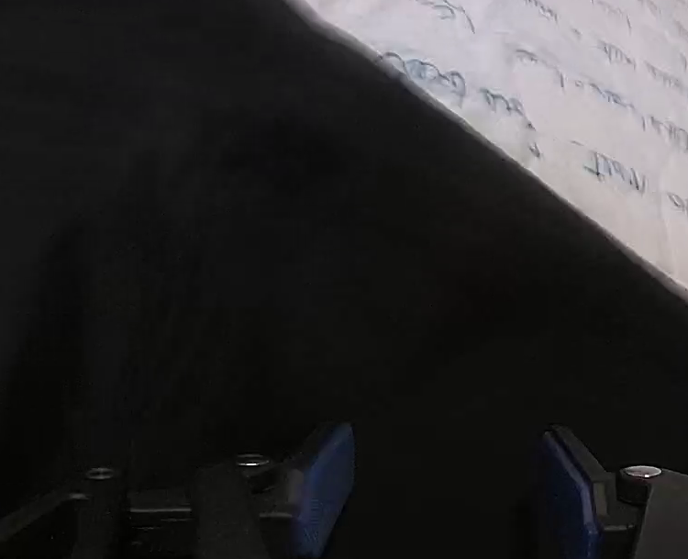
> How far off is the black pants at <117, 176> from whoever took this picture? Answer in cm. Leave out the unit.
17.2
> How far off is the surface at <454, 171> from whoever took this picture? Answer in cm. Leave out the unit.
21.9
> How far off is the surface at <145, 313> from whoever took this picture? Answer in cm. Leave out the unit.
15.5
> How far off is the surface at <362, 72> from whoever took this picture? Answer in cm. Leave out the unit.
22.3
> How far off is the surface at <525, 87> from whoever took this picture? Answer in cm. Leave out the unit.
30.1
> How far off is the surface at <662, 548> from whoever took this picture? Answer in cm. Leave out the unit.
7.0
